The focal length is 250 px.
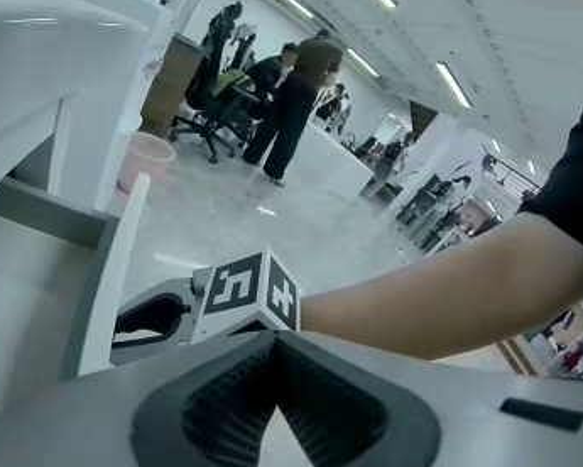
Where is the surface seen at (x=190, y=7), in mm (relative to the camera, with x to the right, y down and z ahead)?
(-1851, -4169, 3496)

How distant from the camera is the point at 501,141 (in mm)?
3947

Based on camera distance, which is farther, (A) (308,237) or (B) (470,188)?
(B) (470,188)

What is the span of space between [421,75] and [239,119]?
194.36 inches

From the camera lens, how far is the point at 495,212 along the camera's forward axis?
4857 mm

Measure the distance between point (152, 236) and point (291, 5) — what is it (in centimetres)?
598.1

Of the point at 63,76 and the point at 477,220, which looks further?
the point at 477,220

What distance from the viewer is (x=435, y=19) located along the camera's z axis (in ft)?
8.816

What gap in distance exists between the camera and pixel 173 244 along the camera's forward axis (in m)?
1.158

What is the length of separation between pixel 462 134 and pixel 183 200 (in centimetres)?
568.1

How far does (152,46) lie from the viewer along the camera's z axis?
0.550 metres

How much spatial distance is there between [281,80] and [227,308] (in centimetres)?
267.7

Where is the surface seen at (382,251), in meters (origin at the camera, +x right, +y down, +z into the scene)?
(1.099, 0.224, 3.035)

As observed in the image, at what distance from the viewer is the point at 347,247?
2441 millimetres

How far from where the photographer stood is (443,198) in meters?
4.668

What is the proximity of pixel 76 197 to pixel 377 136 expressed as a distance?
227.83 inches

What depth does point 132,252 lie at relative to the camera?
3.194 ft

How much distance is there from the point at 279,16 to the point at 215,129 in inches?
175.84

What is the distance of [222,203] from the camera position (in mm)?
1698

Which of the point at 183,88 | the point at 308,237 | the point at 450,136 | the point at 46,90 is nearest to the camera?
the point at 46,90

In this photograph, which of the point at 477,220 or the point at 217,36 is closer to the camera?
the point at 217,36

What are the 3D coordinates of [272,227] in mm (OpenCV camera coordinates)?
(-135, -42, 1873)

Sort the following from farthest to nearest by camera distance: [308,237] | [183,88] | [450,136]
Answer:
[450,136]
[308,237]
[183,88]
